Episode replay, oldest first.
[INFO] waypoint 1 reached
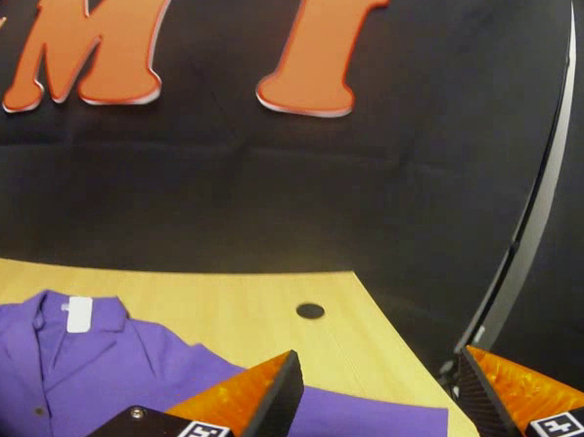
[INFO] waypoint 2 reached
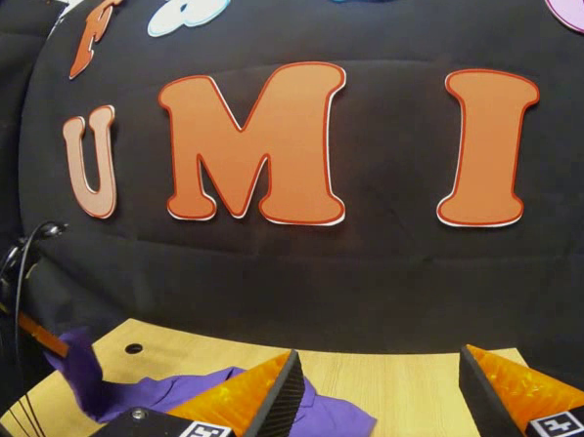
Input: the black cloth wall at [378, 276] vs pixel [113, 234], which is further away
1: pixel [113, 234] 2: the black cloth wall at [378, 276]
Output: 1
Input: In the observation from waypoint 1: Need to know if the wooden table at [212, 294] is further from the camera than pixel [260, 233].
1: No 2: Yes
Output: 1
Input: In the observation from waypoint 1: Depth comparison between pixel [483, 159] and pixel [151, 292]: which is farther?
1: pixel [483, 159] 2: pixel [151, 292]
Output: 1
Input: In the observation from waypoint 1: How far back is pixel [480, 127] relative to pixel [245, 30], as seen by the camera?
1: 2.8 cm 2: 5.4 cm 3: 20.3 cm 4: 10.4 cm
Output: 4
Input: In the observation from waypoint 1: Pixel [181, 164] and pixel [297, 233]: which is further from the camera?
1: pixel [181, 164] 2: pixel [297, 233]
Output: 2
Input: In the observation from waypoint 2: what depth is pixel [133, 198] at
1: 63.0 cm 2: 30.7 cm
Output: 1
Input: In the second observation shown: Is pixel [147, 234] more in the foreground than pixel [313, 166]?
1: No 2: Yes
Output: 1
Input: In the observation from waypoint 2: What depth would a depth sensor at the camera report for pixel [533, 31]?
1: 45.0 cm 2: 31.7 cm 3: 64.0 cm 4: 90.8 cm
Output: 2
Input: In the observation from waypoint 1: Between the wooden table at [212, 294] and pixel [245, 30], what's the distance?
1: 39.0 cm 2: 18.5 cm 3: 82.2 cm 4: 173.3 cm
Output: 1
